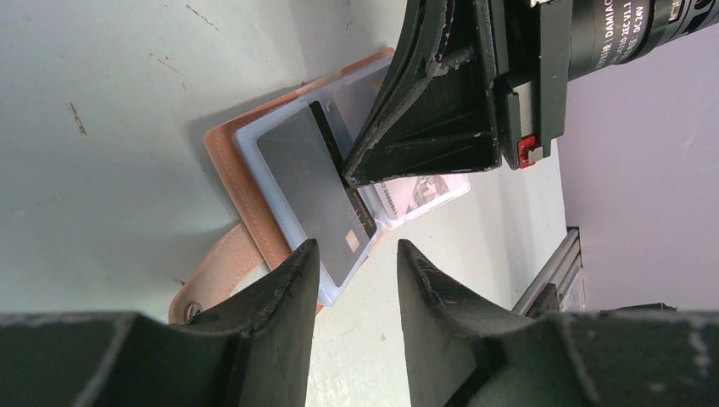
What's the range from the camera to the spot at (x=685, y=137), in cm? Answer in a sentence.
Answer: Along the camera's viewing axis, the spot at (x=685, y=137) is 54.3 centimetres out.
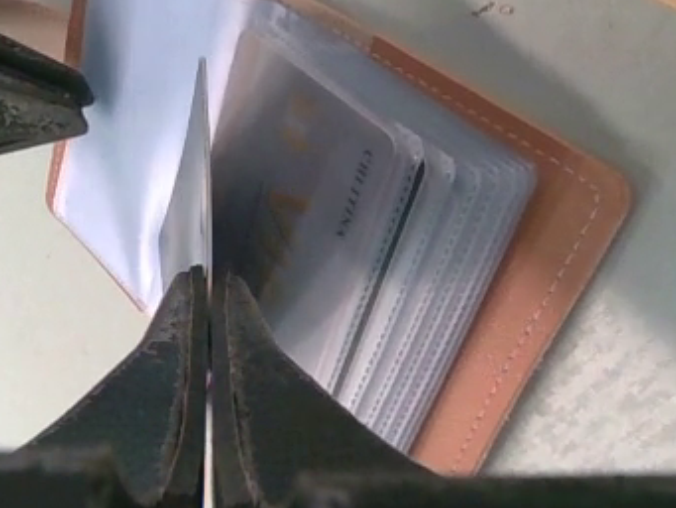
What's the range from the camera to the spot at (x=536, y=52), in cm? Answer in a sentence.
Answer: Along the camera's viewing axis, the spot at (x=536, y=52) is 15.1 centimetres out.
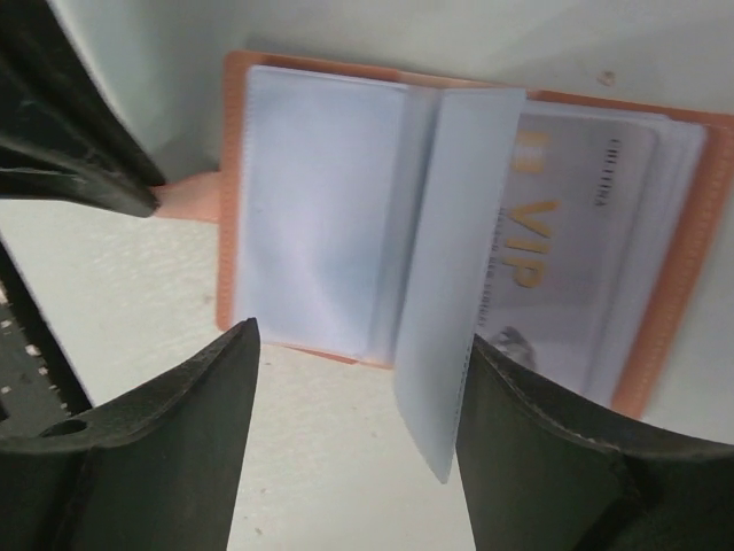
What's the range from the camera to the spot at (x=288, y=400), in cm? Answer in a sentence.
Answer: Along the camera's viewing axis, the spot at (x=288, y=400) is 20.8 centimetres out.
